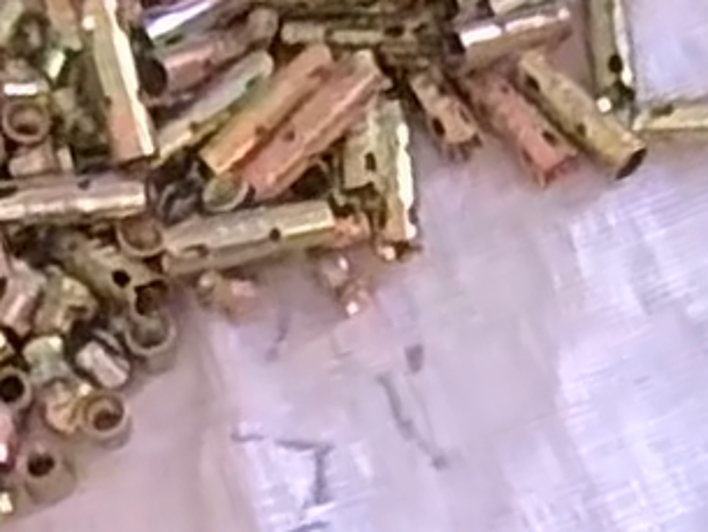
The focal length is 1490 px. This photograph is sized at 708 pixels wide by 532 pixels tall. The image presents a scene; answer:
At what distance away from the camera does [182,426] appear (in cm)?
34.6

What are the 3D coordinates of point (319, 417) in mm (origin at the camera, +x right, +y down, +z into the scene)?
(-8, 35, 349)

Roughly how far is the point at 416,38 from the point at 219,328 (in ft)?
0.290

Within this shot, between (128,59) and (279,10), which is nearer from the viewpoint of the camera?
(128,59)

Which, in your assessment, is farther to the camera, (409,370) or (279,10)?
(279,10)

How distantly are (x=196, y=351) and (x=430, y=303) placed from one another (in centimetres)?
5.8

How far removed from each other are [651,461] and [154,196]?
13.4cm

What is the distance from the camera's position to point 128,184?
353mm

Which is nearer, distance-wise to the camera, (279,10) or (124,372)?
(124,372)

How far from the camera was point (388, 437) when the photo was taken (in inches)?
13.64

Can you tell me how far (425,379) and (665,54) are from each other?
4.32 inches

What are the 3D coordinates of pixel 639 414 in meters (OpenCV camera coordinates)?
(0.066, 0.035, 0.345)

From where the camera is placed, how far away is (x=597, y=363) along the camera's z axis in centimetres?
35.3

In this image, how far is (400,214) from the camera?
36.2cm

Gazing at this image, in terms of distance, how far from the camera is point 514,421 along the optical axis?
13.68 inches

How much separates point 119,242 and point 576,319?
0.365 feet

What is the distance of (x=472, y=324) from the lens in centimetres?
35.9

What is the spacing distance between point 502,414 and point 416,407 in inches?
0.79

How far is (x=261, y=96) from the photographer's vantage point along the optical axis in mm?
363

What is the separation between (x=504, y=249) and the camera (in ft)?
1.200

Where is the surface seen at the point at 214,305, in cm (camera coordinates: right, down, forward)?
(-3.3, 0.9, 35.8)
